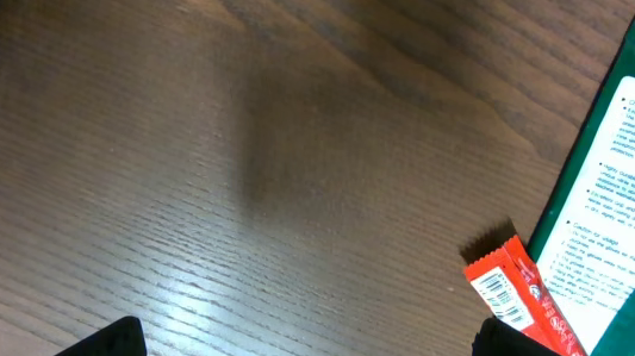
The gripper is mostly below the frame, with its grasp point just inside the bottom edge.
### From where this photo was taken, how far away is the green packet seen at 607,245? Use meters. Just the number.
0.195

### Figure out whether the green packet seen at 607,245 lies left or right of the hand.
right

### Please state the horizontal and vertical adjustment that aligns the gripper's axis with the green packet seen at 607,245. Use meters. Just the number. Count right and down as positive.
[0.153, 0.033]

